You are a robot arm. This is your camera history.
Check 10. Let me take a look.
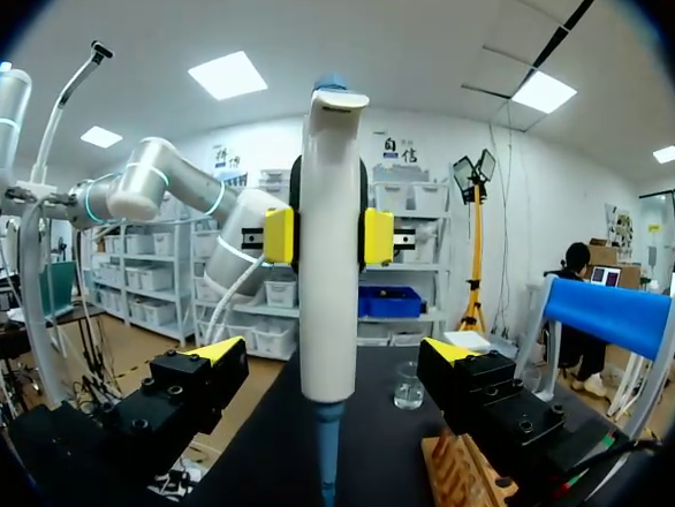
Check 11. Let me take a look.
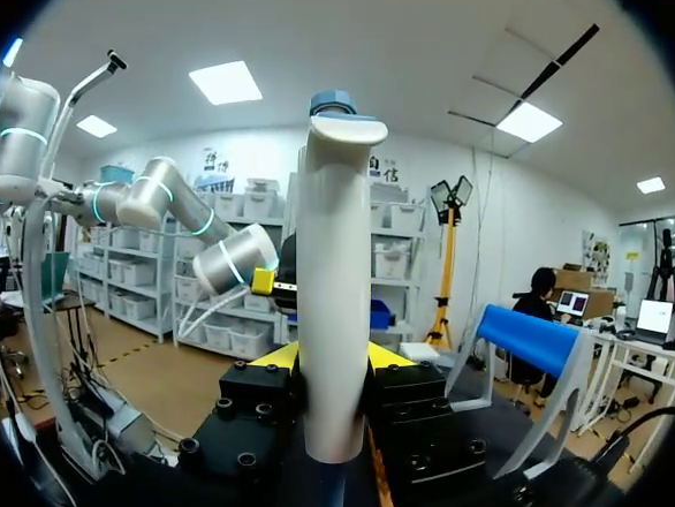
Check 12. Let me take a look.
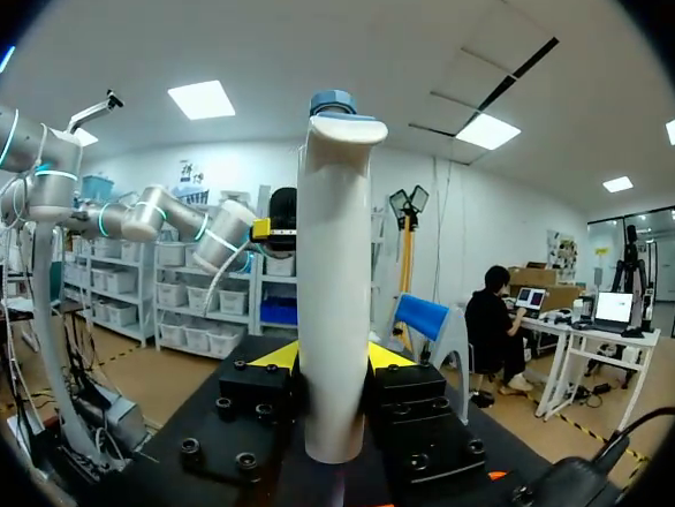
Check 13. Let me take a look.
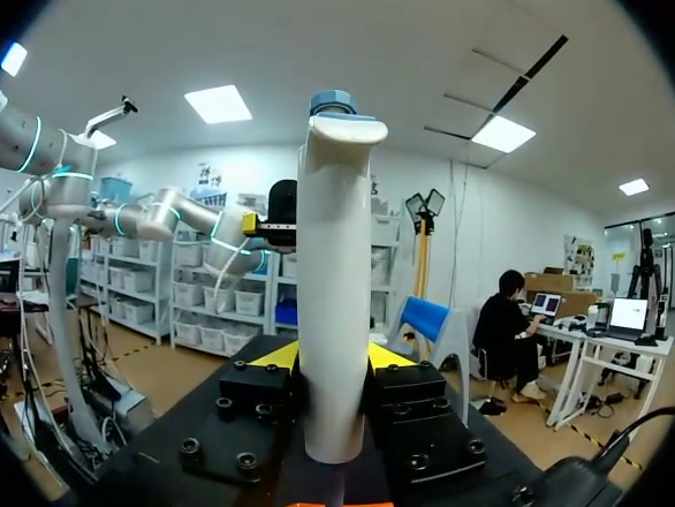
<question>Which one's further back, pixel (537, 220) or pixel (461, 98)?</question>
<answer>Pixel (537, 220)</answer>
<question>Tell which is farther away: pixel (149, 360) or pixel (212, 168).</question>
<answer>Pixel (212, 168)</answer>
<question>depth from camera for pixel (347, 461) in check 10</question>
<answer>~0.26 metres</answer>
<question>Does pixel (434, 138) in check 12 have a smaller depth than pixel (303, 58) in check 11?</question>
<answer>No</answer>
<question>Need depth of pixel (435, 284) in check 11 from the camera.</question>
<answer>~2.47 metres</answer>
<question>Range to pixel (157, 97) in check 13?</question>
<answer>~1.64 metres</answer>
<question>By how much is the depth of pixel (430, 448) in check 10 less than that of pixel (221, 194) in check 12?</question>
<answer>1.96 metres</answer>
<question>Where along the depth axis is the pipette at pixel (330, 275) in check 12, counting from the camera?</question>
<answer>~0.08 metres</answer>
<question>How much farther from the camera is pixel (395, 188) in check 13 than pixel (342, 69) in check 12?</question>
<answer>1.23 metres</answer>
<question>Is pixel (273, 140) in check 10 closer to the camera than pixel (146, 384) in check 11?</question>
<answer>No</answer>
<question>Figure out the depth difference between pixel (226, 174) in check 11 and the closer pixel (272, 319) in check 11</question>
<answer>~0.58 metres</answer>
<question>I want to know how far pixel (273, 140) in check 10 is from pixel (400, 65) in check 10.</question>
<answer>~1.61 metres</answer>
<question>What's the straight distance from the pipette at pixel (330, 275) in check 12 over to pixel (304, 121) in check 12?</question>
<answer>~2.79 metres</answer>
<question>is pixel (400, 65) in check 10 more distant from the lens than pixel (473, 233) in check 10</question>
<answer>No</answer>
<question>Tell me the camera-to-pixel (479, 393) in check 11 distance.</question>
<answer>~0.50 metres</answer>
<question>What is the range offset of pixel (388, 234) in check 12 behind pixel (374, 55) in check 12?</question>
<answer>~1.40 metres</answer>
